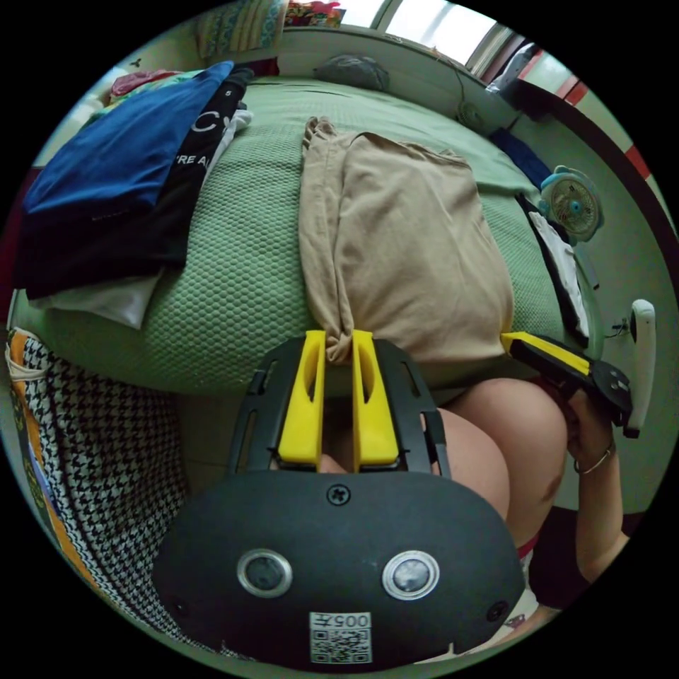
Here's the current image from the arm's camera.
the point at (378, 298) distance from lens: 186 mm
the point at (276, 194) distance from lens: 181 mm
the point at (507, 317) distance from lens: 213 mm
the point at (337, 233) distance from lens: 185 mm
